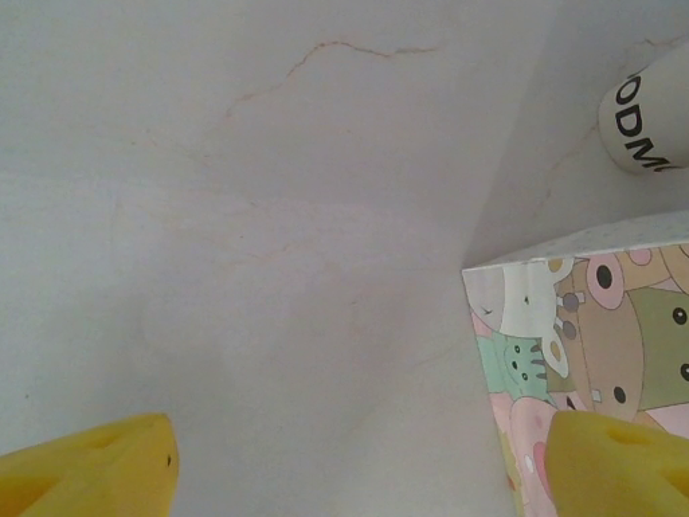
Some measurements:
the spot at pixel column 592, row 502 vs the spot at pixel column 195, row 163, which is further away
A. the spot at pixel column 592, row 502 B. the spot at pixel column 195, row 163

B. the spot at pixel column 195, row 163

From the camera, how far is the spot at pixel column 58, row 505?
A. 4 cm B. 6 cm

B. 6 cm

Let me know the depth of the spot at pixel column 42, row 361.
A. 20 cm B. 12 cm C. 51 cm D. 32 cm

A. 20 cm

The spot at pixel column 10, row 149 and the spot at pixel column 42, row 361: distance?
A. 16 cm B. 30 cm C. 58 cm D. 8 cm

D. 8 cm

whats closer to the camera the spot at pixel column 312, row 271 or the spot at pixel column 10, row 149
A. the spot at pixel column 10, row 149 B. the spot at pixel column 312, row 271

A. the spot at pixel column 10, row 149

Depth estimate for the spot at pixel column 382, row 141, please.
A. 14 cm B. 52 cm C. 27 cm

C. 27 cm

